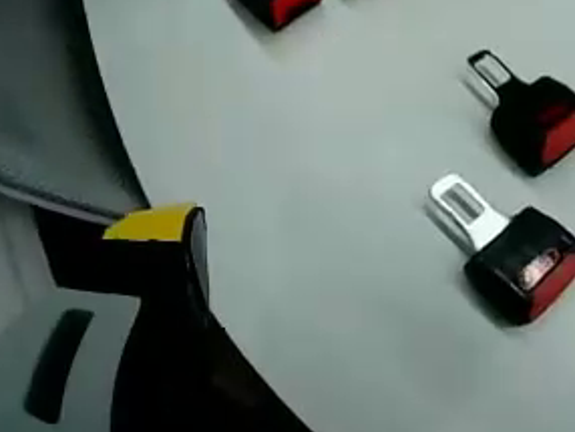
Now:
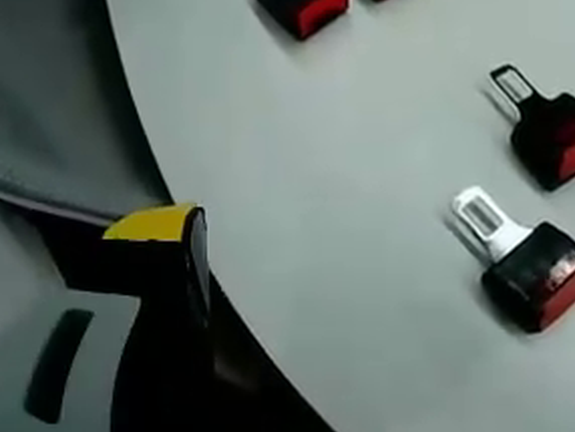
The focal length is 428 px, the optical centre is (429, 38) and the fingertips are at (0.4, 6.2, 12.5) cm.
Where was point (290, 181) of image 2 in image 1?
[265, 172]
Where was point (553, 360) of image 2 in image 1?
[544, 353]
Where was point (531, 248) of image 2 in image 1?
[516, 234]
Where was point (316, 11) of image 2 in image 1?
[291, 1]
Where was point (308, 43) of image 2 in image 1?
[283, 33]
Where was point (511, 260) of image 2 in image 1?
[495, 248]
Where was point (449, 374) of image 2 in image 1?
[435, 370]
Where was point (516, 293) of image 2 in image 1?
[503, 282]
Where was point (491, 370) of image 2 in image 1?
[478, 366]
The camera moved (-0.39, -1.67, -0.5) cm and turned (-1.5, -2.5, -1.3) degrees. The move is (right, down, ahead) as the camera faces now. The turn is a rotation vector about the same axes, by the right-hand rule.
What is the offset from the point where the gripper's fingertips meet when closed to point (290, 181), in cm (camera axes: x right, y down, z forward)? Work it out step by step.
Same point in image 1: (265, 172)
Lens distortion: large, but it has little effect on this depth
With the camera's turn undone = (265, 172) rotated by (1.5, 2.5, 1.3) degrees = (284, 154)
Disparity in y = 154 - 181 = -27 px
Pixels from centre = 154 - 38 = 116 px
Depth = (focal length * move down - pixels from centre * move ahead) / disparity = (428 * (-1.67) - 116 * (-0.5)) / (-27) = (-714.76 - (-58)) / (-27) = -656.76 / (-27) = 24.3 cm
Right of the camera ≈ -8.5 cm
Down from the camera ≈ 8.8 cm
Offset = (right, down, depth) - fingertips = (-8.5, 8.8, 24.3) - (0.4, 6.2, 12.5) = (-8.9, 2.6, 11.8) cm
Between the fingers? no
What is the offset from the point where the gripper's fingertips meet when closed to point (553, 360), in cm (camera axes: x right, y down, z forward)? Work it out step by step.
Same point in image 1: (544, 353)
Lens distortion: too large to triangulate
Depth ≈ 18.2 cm
Right of the camera ≈ 7.0 cm
Down from the camera ≈ 18.1 cm
Offset = (right, down, depth) - fingertips = (7.0, 18.1, 18.2) - (0.4, 6.2, 12.5) = (6.6, 11.9, 5.7) cm
Between the fingers? no
